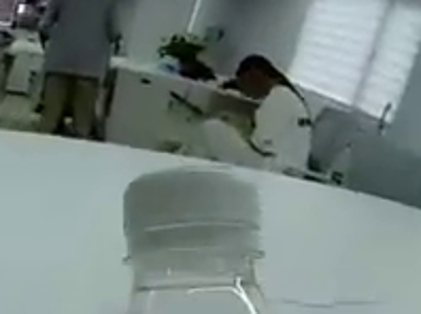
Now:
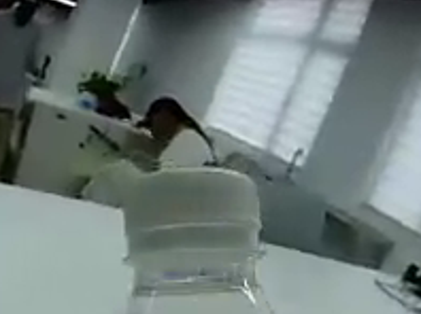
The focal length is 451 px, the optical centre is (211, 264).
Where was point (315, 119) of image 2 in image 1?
[401, 73]
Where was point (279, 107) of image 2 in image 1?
[363, 62]
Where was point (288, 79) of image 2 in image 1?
[369, 33]
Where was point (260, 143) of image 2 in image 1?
[346, 99]
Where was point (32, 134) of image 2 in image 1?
[117, 102]
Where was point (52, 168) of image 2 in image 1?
[139, 135]
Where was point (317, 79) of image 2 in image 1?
[400, 32]
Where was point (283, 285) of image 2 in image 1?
[402, 238]
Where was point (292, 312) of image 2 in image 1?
[416, 266]
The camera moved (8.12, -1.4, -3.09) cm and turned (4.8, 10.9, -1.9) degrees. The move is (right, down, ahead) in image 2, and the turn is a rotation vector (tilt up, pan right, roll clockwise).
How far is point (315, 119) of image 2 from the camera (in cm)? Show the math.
Match in image 1: (401, 73)
Lens distortion: too large to triangulate
Depth ≈ 366.7 cm
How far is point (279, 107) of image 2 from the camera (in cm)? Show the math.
Match in image 1: (363, 62)
Lens distortion: too large to triangulate
Depth ≈ 406.4 cm
